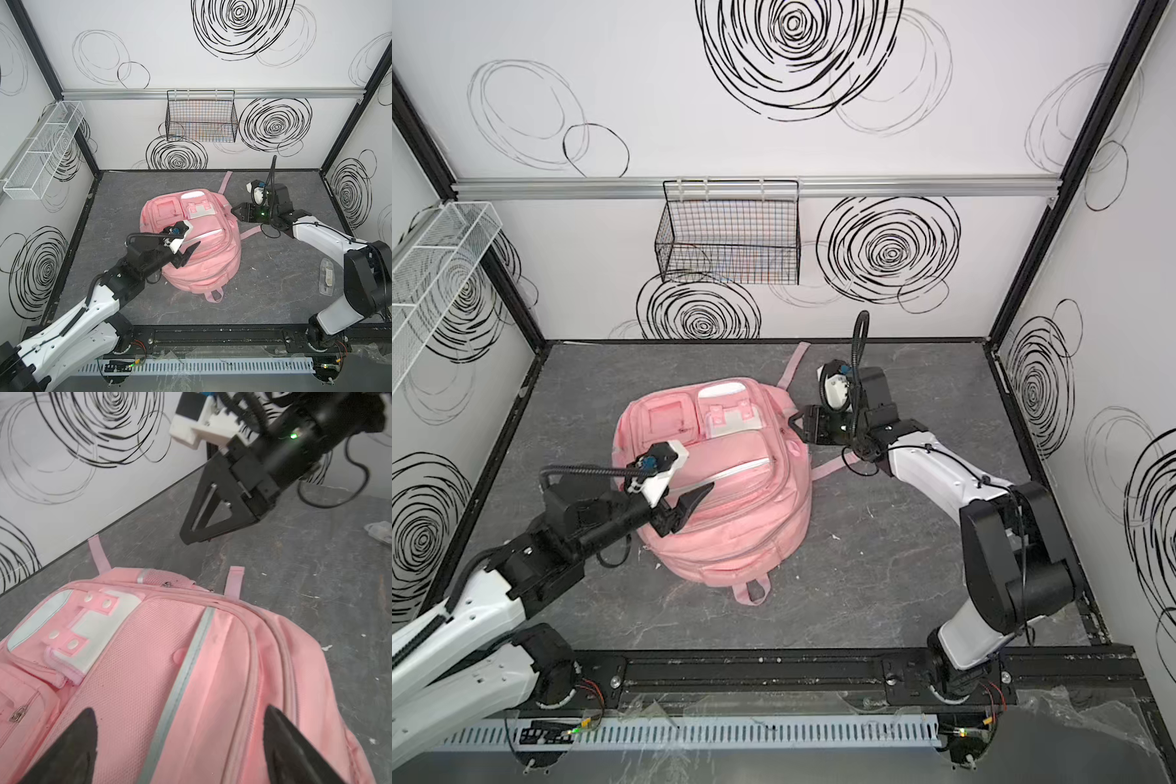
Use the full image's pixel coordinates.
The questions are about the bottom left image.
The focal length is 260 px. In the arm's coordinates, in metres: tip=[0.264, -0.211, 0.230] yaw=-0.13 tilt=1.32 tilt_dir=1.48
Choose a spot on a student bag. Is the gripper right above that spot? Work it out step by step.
Student bag: at (174, 677)
Spot straight below the gripper: (198, 782)
Error right in the image ≈ -0.017 m
Error up in the image ≈ 0.069 m
Image right, in the arm's axes = (cos(yaw), sin(yaw)) = (cos(-0.13), sin(-0.13)) = (0.992, -0.130)
Image up, in the arm's axes = (-sin(yaw), cos(yaw)) = (0.130, 0.992)
Move = error right * image right + error up * image up = -0.017 * (0.992, -0.130) + 0.069 * (0.130, 0.992) = (-0.008, 0.071) m
Target = tip + move = (0.264, -0.211) + (-0.008, 0.071) = (0.256, -0.140) m
Distance to move = sqrt((-0.008)^2 + 0.071^2) = 0.071 m
Lined up (within 0.02 m)? 0.071 >= 0.02, so no
